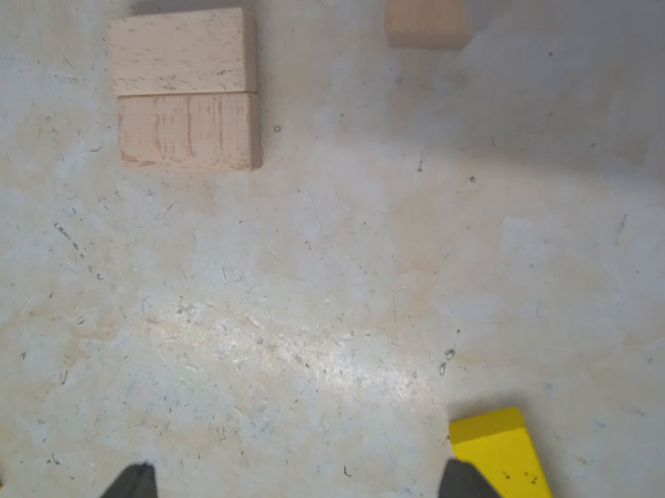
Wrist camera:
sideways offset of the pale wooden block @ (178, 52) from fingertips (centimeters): left by 5.1
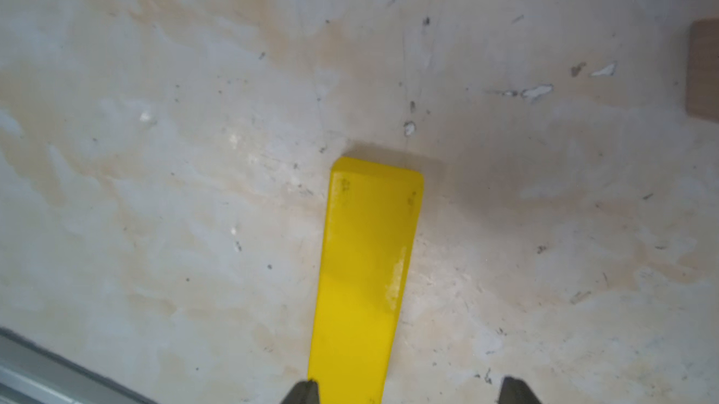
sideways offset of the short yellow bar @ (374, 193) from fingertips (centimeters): left by 1.3
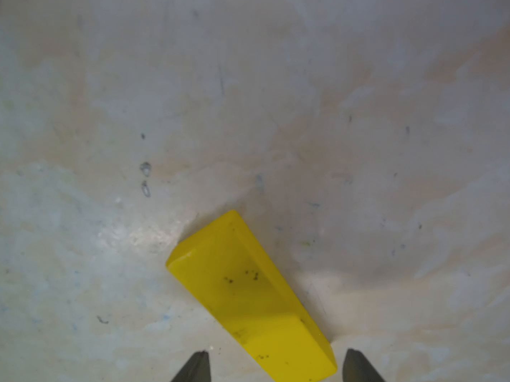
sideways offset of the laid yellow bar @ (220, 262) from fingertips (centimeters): left by 2.2
